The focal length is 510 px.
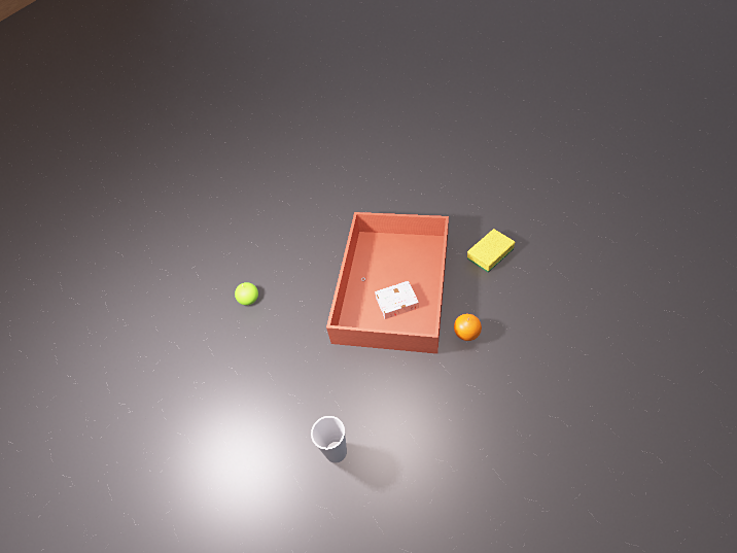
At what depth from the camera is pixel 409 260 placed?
140.2 cm

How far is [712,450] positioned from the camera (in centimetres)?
103.2

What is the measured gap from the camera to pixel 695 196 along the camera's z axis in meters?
1.45

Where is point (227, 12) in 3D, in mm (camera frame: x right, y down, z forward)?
(-679, -1276, 2460)

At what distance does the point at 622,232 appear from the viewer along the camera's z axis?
4.568 feet

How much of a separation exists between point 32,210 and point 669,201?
6.481 feet

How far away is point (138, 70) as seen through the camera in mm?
2200

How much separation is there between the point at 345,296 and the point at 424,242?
0.28m

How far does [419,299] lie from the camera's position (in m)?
1.32

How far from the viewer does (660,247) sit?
1349 millimetres

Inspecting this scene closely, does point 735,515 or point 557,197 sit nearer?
point 735,515

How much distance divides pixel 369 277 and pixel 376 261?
5.9cm

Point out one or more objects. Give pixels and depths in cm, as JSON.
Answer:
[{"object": "cup", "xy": [329, 437], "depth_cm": 109.2}, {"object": "box", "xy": [396, 300], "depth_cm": 129.0}, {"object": "sponge", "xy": [490, 250], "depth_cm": 135.8}]

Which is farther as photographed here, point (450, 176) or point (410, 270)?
point (450, 176)

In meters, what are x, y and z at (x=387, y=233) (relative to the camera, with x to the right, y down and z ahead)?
(0.055, -0.124, 1.470)

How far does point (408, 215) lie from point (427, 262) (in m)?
0.14

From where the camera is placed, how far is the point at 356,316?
4.282 feet

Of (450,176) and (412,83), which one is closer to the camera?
(450,176)
